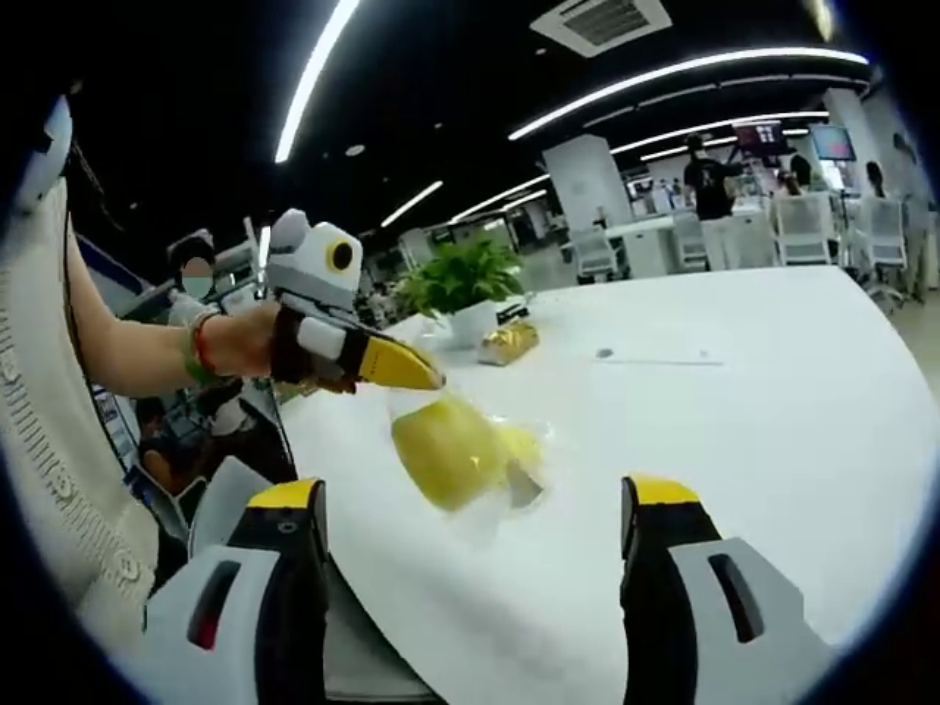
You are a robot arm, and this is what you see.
Ignoring how they appear in the image, which is smaller: the yellow silicone block at (456, 454) or the green plant?
the yellow silicone block

The yellow silicone block at (456, 454) is the goal: which vertical direction on screen gets the green plant there?
down

